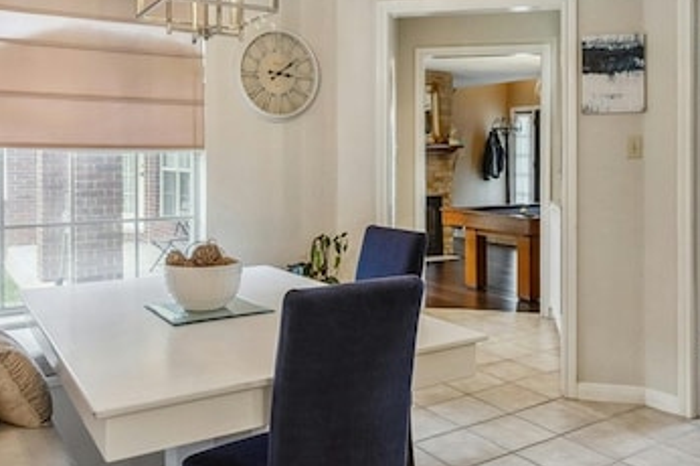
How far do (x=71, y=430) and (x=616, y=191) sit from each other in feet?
9.51

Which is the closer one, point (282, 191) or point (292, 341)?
point (292, 341)

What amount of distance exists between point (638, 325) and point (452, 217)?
11.0 feet

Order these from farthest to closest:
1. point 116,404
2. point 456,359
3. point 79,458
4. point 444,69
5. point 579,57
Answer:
point 444,69
point 579,57
point 79,458
point 456,359
point 116,404

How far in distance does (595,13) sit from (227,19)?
6.46 feet

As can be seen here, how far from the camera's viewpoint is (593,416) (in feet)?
11.9

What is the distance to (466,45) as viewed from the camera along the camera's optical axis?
5.36m

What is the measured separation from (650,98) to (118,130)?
274 centimetres

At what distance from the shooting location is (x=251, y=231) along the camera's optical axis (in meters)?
3.83

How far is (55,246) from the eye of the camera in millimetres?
3360

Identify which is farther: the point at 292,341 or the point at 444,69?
the point at 444,69

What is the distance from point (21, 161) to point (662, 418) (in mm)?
3410

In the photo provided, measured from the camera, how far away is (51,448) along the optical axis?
6.27ft

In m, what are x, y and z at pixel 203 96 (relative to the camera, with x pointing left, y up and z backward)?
(0.78, 0.73, -3.59)

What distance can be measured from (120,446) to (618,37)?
313 centimetres

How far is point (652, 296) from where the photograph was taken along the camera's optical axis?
3.67 metres

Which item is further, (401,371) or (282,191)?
(282,191)

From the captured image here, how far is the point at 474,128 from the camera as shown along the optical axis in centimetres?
1002

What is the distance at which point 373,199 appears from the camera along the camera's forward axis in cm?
402

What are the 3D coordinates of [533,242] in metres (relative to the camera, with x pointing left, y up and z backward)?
(-1.62, -0.06, -6.09)

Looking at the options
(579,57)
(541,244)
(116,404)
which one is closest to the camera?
(116,404)

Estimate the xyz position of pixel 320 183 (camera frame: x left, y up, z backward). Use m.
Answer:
(0.17, 0.30, -4.02)

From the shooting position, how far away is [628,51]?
3.54 meters
